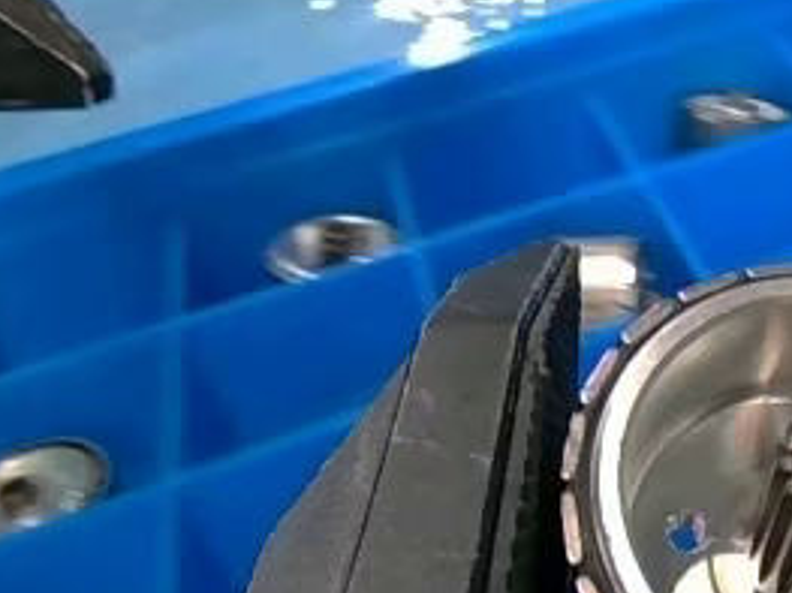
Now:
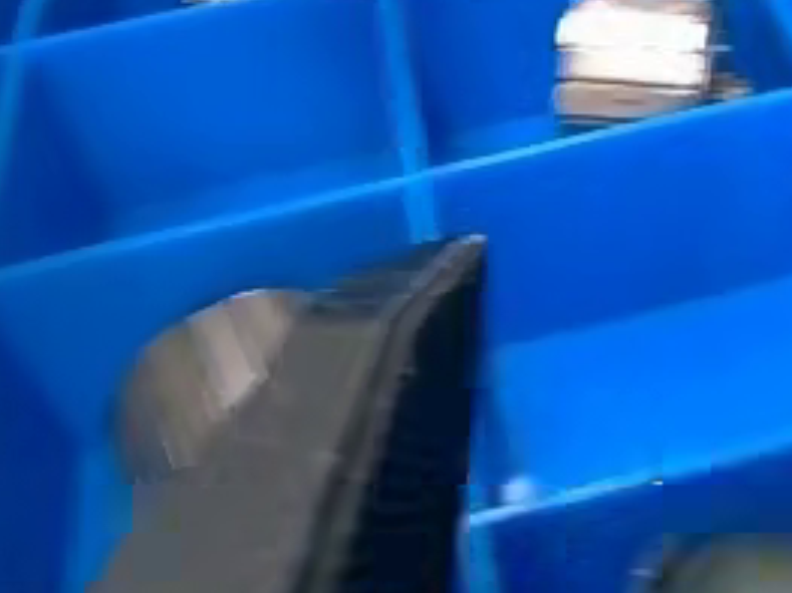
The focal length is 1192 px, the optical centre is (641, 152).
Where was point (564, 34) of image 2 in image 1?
hidden
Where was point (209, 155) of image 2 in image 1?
[305, 385]
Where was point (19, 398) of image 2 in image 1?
[208, 556]
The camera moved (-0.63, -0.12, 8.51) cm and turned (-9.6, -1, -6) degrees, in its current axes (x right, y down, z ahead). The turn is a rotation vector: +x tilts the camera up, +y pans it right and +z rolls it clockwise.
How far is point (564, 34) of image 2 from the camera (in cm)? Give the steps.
In image 1: hidden, so can't triangulate
Depth by eye ~ 16.8 cm
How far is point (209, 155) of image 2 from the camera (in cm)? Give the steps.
In image 1: (305, 385)
Lens distortion: small
With the camera's turn undone = (305, 385) rotated by (9.6, 1, 6) degrees = (321, 148)
Disparity in x = 321 - 209 = 112 px
Pixels from centre = 321 - 641 = -320 px
Depth = (focal length * move right - pixels from centre * move ahead) / disparity = (1192 * (-0.63) - (-320) * 8.51) / 112 = (-750.96 - (-2723.2)) / 112 = 1972.24 / 112 = 17.6 cm
